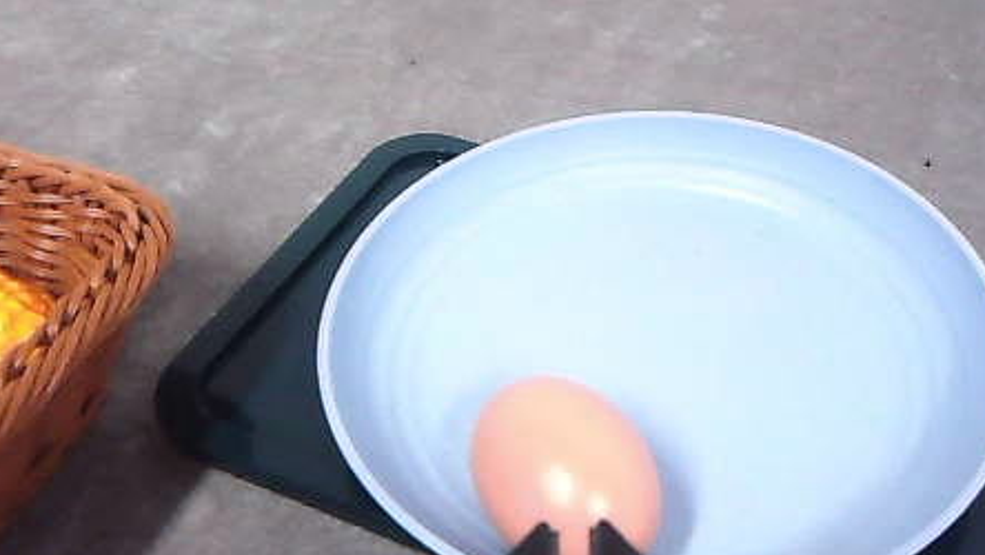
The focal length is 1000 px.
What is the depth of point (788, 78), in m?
0.43
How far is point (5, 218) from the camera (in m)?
0.31
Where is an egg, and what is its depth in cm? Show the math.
Position in the image: (562, 458)
Opposite edges: (486, 510), (641, 438)
Apparent size = sqrt((641 - 486)**2 + (510 - 438)**2) = 171 px
Physical size ~ 4.2 cm
Depth = focal length * physical size / apparent size = 1000 * 4.2 / 171 = 24.6 cm
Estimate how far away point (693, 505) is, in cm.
27.5
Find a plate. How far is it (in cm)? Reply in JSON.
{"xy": [795, 325], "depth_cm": 31.6}
